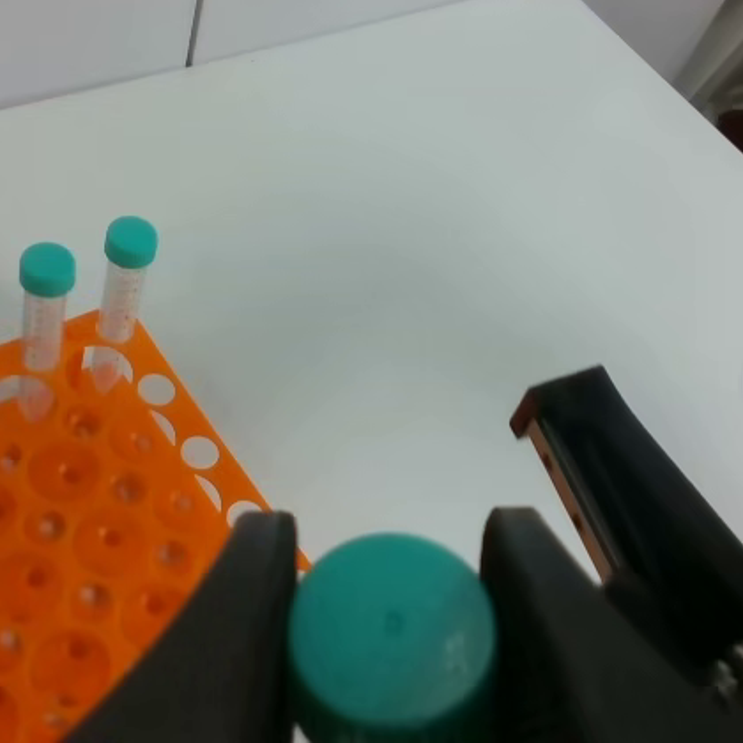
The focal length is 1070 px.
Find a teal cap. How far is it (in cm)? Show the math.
Pixel: (391, 627)
Opposite edges: (289, 638), (494, 638)
Size in the image = 494 − 289 = 205 px
Real size ≈ 2.0 cm
Depth = focal length × real size / size in the image = 1070 × 2.0 / 205 = 10.4 cm
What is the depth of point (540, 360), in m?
0.573
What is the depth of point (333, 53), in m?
0.690
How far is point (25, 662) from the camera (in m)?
0.375
